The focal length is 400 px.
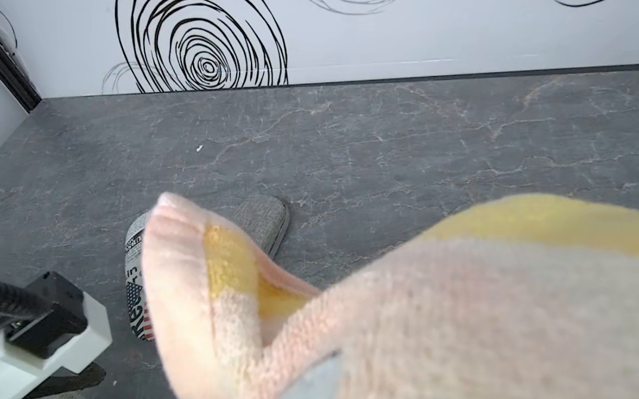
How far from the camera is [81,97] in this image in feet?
2.539

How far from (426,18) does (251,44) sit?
27.1cm

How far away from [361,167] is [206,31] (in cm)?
35.9

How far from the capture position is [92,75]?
30.08 inches

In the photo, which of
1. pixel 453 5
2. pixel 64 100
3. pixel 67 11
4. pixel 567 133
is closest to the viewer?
pixel 567 133

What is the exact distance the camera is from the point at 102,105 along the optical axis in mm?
733

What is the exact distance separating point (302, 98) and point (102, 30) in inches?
15.57

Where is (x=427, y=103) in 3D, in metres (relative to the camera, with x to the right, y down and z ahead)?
(0.144, -0.122, 0.568)

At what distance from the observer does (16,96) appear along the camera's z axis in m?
0.795

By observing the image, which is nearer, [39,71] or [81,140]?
[81,140]

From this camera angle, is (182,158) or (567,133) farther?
(182,158)

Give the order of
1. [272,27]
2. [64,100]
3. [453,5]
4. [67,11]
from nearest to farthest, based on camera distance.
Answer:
[453,5] → [272,27] → [67,11] → [64,100]

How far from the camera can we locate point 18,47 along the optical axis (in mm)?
762

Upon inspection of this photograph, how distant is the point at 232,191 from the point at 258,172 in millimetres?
43

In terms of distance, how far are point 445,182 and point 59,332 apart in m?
0.404

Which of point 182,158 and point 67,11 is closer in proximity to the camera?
point 182,158

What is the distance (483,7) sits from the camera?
0.557 m

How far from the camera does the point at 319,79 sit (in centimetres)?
67.5

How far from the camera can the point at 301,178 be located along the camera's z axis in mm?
520

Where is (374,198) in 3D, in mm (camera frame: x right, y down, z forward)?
(62, -1, 479)

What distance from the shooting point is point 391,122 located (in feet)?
1.828

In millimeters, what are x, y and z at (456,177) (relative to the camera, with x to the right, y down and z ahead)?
(156, -23, 479)

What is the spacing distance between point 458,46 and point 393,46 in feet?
0.294
